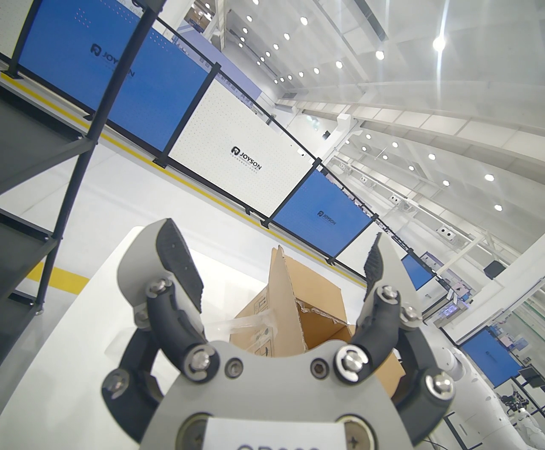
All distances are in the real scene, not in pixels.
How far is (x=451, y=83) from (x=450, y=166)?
252.9 centimetres

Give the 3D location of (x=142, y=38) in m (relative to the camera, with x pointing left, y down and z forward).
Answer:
(0.285, -0.391, 0.392)

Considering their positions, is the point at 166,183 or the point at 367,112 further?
the point at 367,112

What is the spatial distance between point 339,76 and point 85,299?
8816mm

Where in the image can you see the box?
[298,315]

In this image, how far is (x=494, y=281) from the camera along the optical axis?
543.9 cm

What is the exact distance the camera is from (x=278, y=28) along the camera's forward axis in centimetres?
607.6

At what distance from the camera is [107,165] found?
5.312ft

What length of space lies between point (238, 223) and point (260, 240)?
1.096ft

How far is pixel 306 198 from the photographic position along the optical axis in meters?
2.859

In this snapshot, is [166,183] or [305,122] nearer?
[166,183]

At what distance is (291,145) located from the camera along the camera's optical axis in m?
2.418

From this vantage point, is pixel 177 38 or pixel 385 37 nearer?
pixel 177 38

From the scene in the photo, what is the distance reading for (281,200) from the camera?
2782mm

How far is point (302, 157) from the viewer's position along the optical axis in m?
2.529

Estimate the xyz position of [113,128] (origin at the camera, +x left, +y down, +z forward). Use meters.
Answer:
(1.658, -0.970, 1.955)

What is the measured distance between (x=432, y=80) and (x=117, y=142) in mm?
7665

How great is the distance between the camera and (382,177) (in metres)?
7.223
